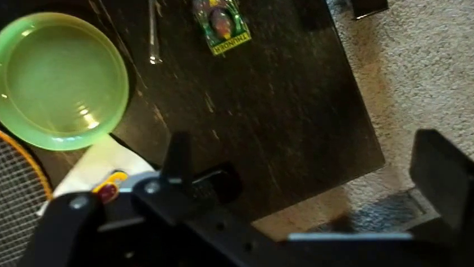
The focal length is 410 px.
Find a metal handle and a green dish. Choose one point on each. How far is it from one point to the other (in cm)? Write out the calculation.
Metal handle: at (154, 57), depth ≈ 55.3 cm
Green dish: at (55, 69), depth ≈ 55.4 cm
Offset across the image ≈ 13.5 cm
Depth offset = 55.4 − 55.3 = 0.1 cm
Straight-line distance = √(offset across the image² + depth offset²) = √(13.5² + 0.1²) = 13.5 cm
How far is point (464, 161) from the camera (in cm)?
12.8
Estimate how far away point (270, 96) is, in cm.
57.0
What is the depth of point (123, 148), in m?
0.584
